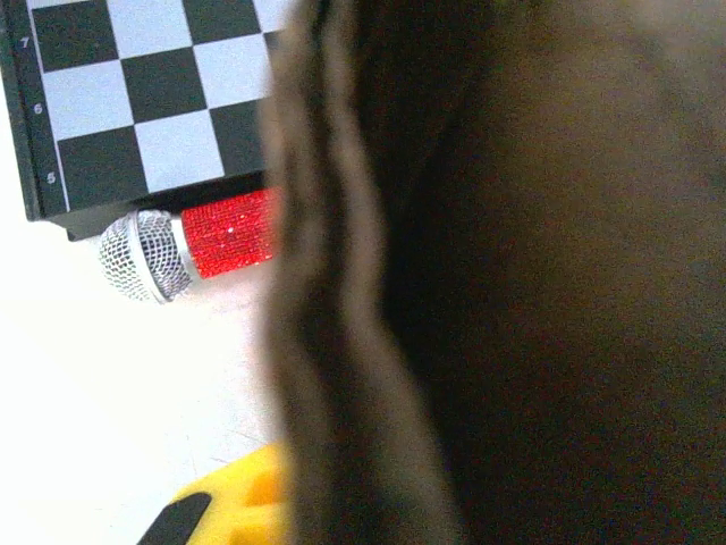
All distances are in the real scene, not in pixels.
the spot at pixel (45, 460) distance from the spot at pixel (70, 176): 6.0 inches
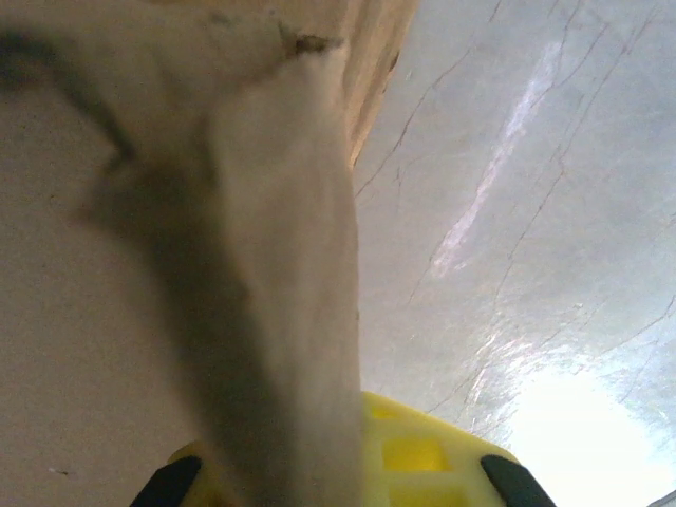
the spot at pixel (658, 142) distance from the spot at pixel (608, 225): 1.0 inches
